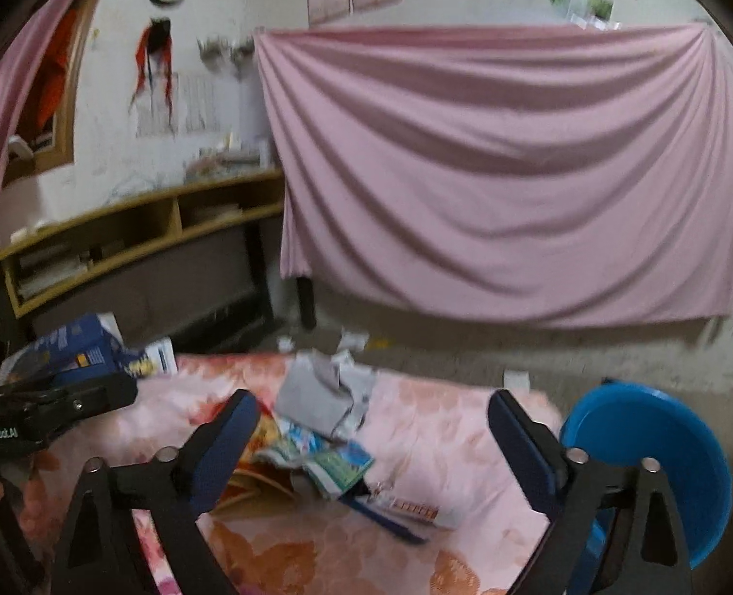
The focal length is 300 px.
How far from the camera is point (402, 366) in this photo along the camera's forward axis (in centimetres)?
107.2

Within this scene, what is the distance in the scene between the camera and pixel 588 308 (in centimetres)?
72.5

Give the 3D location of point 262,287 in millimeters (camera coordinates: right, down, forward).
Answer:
(-513, -51, 1411)

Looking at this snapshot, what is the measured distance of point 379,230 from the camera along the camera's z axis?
0.94m

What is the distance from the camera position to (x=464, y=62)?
2.104ft

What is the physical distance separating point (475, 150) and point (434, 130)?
132 mm

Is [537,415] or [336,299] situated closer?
[537,415]

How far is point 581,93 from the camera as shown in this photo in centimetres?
53.0

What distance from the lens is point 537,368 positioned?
965 mm

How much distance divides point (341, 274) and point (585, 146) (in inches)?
35.58

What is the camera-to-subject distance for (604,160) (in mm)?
585

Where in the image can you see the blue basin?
(664, 450)

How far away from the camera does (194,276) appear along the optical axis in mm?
1111

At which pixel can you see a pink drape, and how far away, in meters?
(508, 178), 0.751 meters

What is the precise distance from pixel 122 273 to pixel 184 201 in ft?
1.20

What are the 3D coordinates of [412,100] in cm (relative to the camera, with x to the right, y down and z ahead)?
(13.8, -60.9, 76.9)

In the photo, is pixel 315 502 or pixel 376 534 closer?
pixel 376 534

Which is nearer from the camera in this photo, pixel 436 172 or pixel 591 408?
pixel 591 408

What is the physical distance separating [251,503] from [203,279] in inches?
47.23
